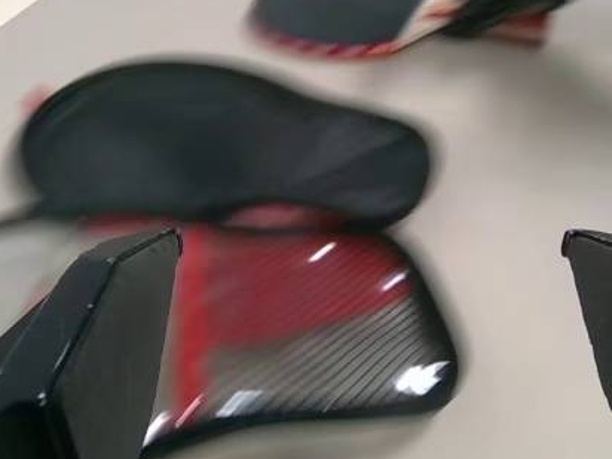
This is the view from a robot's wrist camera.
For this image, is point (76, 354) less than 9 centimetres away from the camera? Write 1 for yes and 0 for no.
1
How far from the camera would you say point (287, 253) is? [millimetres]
I'd estimate 285 millimetres.
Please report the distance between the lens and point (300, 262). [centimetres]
28.2 centimetres or so.
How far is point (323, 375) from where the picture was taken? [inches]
I'd say 9.1 inches.
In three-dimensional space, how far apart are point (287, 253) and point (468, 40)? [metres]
The distance is about 0.239 metres.
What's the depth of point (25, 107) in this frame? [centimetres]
Close to 41.1 centimetres.
